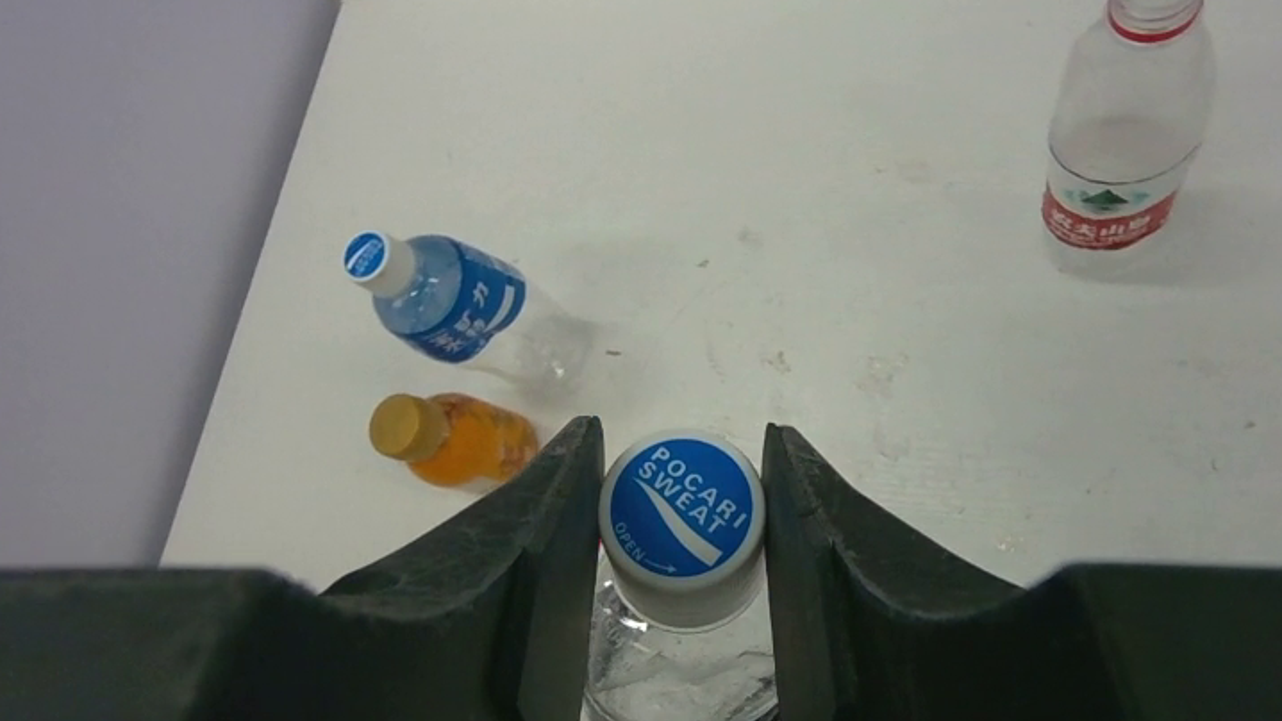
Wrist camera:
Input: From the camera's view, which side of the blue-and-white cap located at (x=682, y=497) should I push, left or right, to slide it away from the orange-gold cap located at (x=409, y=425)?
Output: left
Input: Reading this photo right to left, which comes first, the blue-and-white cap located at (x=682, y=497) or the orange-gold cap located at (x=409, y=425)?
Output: the blue-and-white cap
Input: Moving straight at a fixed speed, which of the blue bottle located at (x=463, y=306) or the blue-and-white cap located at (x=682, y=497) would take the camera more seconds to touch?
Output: the blue bottle
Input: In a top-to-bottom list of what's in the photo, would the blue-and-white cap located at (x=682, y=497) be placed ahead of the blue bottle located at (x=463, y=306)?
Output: no
